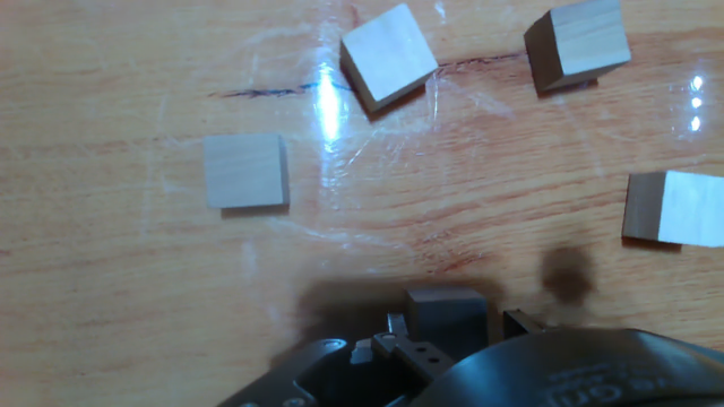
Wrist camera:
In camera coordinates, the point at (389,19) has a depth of 206 millimetres.
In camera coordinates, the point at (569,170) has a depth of 243 millimetres.
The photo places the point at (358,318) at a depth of 238 millimetres.
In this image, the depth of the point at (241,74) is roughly 232 millimetres.
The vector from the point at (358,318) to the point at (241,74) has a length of 124 millimetres.
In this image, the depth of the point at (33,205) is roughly 228 millimetres.
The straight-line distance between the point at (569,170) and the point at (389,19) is 111 millimetres.
